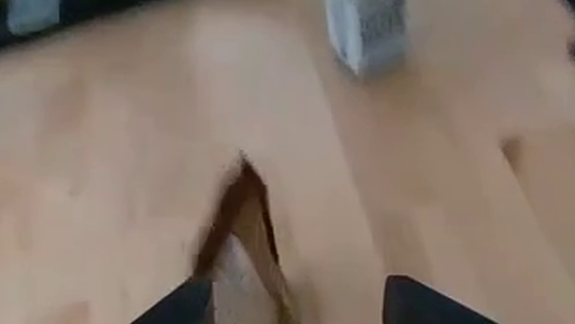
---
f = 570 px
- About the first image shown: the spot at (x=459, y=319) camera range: 8.5cm.
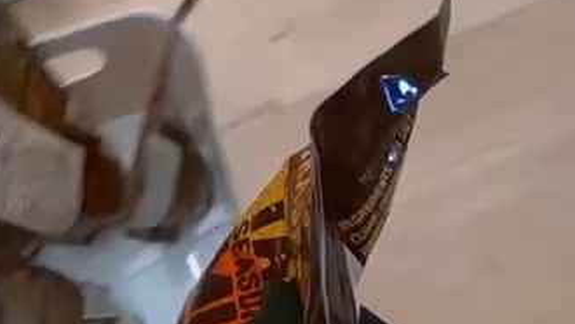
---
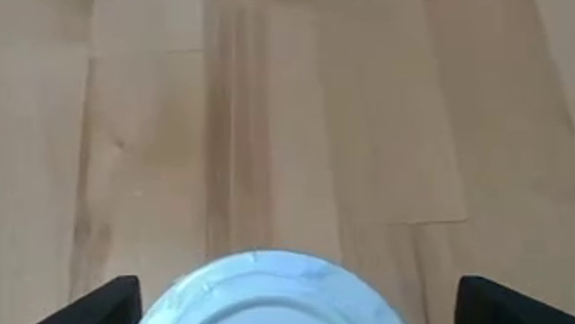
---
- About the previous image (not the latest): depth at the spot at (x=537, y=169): 31.4cm.
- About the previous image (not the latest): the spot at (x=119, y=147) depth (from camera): 29.5cm.
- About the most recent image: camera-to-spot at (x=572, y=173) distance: 21.3cm.
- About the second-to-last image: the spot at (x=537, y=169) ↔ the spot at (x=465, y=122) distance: 4.5cm.
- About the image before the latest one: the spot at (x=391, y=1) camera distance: 33.3cm.
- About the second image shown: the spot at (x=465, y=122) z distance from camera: 31.7cm.
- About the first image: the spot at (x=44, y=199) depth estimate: 41.1cm.
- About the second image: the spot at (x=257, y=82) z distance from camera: 31.3cm.
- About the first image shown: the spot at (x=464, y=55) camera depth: 42.2cm.
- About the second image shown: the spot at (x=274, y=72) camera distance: 31.6cm.
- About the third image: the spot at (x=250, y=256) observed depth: 8.2cm.
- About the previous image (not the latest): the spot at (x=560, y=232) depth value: 30.6cm.
